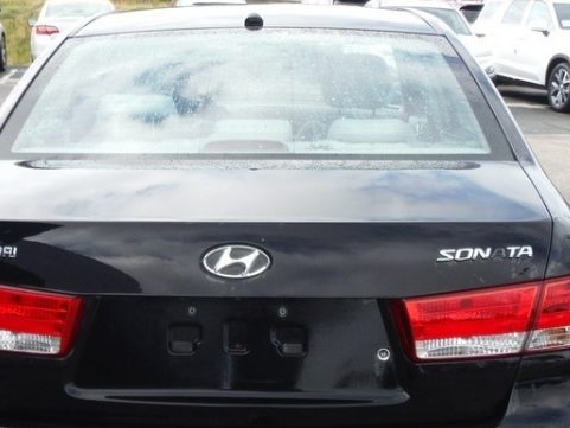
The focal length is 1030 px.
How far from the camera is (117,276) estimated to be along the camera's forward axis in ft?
7.24

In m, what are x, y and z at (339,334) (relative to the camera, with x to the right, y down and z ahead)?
(0.12, 0.26, 2.24)

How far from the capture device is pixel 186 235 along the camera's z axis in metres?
2.23

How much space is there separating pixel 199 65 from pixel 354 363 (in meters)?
1.38

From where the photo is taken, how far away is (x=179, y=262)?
2199 millimetres

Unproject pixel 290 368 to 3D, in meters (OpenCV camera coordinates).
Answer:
(0.01, 0.34, 2.24)

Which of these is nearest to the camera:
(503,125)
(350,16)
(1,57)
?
(503,125)

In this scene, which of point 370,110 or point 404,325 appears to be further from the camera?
point 370,110

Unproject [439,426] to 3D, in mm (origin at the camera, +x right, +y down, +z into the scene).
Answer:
(343, 472, 2283)

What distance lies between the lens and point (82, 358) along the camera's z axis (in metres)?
2.23

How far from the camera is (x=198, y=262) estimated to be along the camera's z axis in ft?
7.21

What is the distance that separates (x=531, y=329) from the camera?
91.1 inches

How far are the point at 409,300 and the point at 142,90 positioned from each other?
129 cm

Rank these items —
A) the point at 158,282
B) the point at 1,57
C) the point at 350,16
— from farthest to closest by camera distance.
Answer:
the point at 1,57 > the point at 350,16 > the point at 158,282

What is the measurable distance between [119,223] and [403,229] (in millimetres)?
626

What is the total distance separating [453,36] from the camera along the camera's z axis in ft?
12.1

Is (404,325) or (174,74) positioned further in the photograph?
(174,74)

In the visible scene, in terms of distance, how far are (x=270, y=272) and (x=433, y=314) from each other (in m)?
0.37

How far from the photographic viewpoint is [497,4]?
65.4ft

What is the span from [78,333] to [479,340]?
34.8 inches

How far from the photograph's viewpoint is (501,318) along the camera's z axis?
2.29m

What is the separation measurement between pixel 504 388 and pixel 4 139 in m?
1.57

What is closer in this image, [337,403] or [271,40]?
[337,403]
